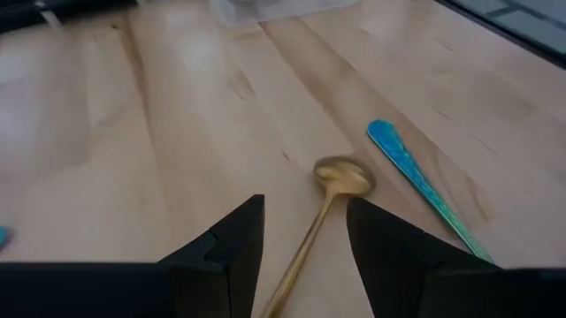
- If a horizontal line sweeps up the photo from its bottom edge, which would it touch first, the gold spoon at (345, 176) or the gold handle at (279, 296)?
1. the gold spoon
2. the gold handle
- 2
- Would the NumPy slice img[:, img.shape[1] // 2:] include the teal handle at (382, 132)?
1. no
2. yes
- 2
- If you index the photo as a matrix with rows counted from the top, does the gold handle at (279, 296) sit in a later row than the teal handle at (382, 132)?
1. yes
2. no
- 1
- If the image were rotated 180 degrees, which side of the teal handle at (382, 132) would the gold handle at (279, 296) be on, left or right?
1. left
2. right
- 2
